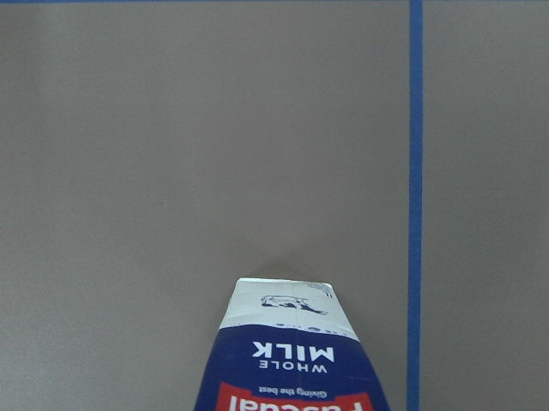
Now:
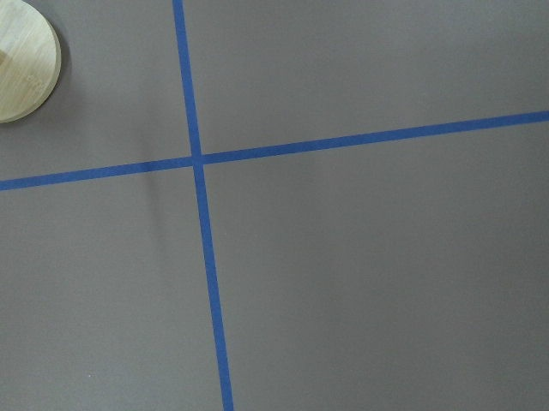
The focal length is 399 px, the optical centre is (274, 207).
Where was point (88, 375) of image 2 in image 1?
out of view
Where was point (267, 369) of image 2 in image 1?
out of view
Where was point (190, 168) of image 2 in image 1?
out of view
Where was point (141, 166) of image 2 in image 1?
out of view
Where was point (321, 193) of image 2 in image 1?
[45, 59]
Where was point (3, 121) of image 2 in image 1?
out of view
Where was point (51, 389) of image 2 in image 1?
out of view
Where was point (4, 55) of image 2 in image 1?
out of view
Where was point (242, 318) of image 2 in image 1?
out of view
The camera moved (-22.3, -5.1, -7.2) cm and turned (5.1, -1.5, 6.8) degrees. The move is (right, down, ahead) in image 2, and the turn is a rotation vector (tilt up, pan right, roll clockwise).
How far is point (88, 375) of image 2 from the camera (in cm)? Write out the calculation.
Match in image 1: out of view, so can't triangulate
Depth by eye ≈ 38.8 cm
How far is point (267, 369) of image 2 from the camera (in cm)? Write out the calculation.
Match in image 1: out of view, so can't triangulate
Depth by eye ≈ 38.4 cm
